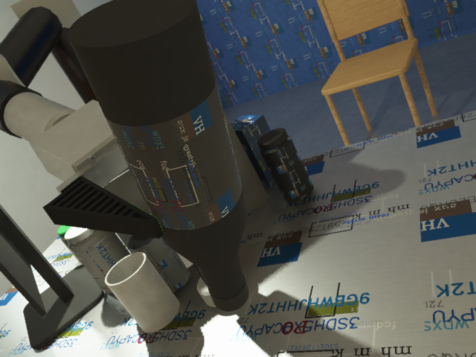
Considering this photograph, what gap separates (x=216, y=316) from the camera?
0.70m

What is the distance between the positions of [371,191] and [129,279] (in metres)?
0.45

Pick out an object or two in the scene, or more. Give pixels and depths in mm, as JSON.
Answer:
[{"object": "can", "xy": [162, 260], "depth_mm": 775}, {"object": "bottle", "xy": [170, 129], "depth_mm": 206}]

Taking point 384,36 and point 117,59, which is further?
point 384,36

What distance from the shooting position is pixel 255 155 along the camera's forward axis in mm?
949

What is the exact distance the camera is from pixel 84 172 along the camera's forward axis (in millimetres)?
296

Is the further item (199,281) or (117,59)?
(199,281)

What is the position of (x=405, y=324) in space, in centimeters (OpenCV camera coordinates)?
(20.1, 17.5, 52.3)

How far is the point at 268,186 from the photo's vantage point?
98.7cm

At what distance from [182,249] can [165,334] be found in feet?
1.66

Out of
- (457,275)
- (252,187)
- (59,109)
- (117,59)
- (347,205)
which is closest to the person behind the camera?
(117,59)

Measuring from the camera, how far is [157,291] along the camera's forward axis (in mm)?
723

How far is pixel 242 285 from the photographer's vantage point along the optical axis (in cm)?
33.4

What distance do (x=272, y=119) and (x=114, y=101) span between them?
3529mm

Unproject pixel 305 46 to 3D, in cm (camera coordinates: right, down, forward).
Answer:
(59.7, -117.2, 387.4)

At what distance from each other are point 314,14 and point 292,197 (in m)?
3.19

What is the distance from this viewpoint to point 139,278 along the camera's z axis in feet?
2.30

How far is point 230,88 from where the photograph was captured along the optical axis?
448.2cm
